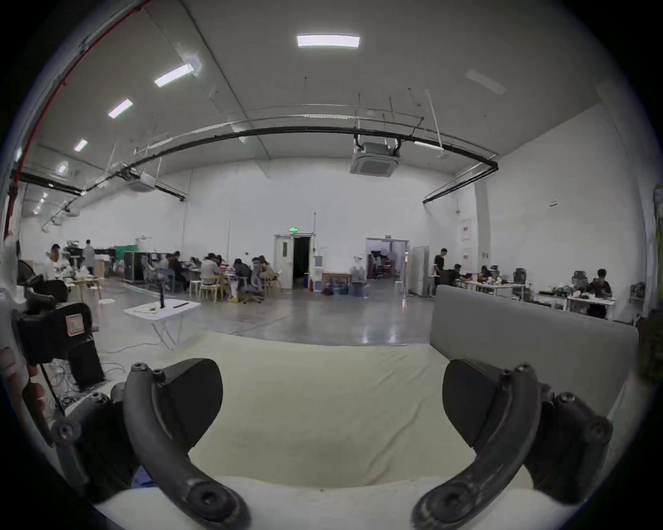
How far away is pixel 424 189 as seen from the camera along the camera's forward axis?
24.033 feet

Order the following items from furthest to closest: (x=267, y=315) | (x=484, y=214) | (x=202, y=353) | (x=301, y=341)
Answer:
(x=484, y=214)
(x=267, y=315)
(x=301, y=341)
(x=202, y=353)

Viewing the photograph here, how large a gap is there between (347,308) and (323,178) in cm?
514.2

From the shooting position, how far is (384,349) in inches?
56.09

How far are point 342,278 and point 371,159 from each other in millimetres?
4203

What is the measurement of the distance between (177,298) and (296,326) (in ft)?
11.994

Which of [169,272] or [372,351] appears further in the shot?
[169,272]

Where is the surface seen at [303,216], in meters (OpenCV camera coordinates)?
(-1.074, -1.857, 7.239)

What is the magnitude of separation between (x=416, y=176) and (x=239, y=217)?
7.495m

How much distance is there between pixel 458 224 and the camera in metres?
7.399

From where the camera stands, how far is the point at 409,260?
7.369 m

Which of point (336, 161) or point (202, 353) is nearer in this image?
point (202, 353)

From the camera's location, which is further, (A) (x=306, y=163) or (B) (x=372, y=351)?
(A) (x=306, y=163)

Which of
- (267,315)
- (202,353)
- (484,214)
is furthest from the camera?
(484,214)

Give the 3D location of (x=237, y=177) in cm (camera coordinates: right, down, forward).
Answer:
(-391.5, -363.8, 706.4)

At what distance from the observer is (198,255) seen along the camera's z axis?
23.202ft

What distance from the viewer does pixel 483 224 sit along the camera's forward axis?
6.104m

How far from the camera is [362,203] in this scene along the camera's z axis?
7.293m

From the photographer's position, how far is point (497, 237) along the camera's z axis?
18.855 feet

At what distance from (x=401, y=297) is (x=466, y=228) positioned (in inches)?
160.96

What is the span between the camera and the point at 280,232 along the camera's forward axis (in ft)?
23.697

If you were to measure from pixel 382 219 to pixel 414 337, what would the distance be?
17.631 ft

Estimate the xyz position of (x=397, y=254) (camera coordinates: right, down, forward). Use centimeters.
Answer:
(281.2, -46.5, 800.7)
